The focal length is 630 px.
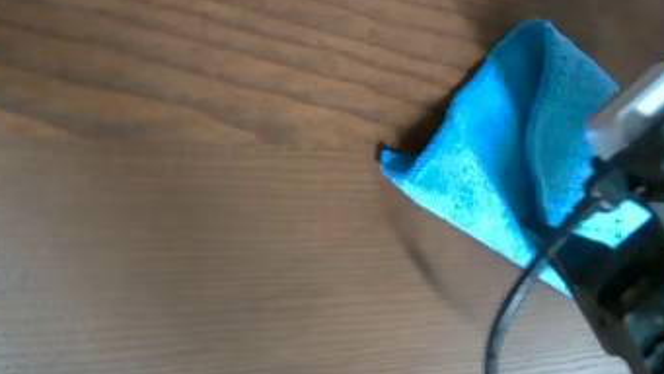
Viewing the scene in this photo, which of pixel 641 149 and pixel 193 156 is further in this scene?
pixel 193 156

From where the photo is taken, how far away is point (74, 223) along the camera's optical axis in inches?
9.84

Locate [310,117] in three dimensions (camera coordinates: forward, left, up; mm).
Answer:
(308, 11, 33)

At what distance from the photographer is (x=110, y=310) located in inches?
10.25

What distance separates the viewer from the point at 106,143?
254 millimetres

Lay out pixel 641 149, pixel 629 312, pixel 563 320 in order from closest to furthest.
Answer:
pixel 641 149, pixel 629 312, pixel 563 320

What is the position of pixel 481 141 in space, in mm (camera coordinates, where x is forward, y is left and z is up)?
(347, -78, 24)

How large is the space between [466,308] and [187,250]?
0.584 feet

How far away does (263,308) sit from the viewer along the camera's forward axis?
11.89 inches

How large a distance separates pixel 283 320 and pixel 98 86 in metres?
0.141

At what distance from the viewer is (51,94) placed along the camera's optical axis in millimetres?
241

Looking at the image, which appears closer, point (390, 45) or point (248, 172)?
point (248, 172)

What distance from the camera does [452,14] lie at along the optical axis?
353 mm

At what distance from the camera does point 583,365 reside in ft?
1.451

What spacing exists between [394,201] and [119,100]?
0.153 m

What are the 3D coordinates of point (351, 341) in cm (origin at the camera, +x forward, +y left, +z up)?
(33.3, -0.9, -8.2)

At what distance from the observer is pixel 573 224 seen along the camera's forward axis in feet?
0.898

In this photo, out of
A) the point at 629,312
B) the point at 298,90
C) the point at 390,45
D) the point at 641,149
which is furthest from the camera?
the point at 390,45

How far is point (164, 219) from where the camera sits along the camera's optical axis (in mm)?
271

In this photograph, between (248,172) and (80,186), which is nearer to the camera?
(80,186)

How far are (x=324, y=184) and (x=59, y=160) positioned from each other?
127 millimetres

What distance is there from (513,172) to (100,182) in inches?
8.56

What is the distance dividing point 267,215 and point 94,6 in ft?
0.391
